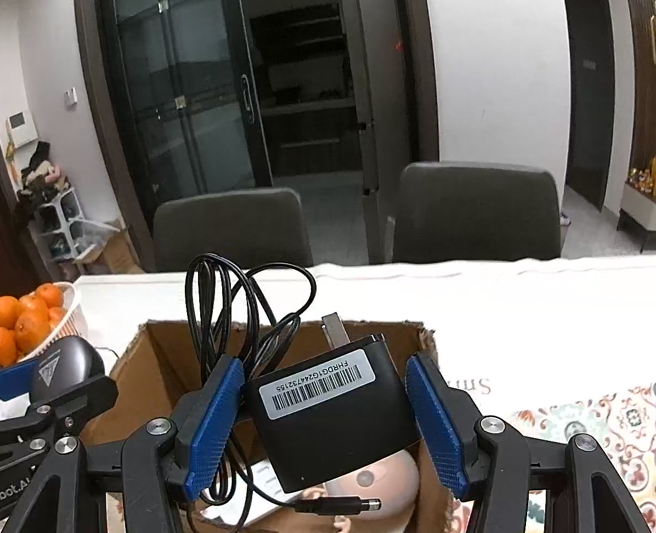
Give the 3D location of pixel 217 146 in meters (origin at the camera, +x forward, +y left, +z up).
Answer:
(1.420, 0.502, 0.549)

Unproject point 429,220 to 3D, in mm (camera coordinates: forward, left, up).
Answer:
(686, -213, 98)

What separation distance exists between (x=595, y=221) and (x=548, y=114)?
1.609 metres

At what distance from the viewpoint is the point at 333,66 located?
2780mm

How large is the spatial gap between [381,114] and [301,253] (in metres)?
1.016

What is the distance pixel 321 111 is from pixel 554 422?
3134mm

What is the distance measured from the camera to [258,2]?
2.452 meters

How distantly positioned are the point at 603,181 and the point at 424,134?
2.146 m

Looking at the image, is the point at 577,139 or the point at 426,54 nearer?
the point at 426,54

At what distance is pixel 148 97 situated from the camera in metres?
1.301

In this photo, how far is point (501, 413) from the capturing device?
297mm

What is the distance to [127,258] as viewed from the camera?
1.605 m

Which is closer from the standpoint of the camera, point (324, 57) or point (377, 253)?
point (377, 253)

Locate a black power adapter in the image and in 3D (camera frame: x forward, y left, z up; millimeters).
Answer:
(338, 419), at (95, -3, -46)

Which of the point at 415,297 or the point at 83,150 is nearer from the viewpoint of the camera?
the point at 415,297

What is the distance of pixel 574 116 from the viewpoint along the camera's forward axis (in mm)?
2398

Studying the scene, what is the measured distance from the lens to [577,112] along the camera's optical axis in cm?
233.8

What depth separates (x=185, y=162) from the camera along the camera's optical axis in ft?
4.856
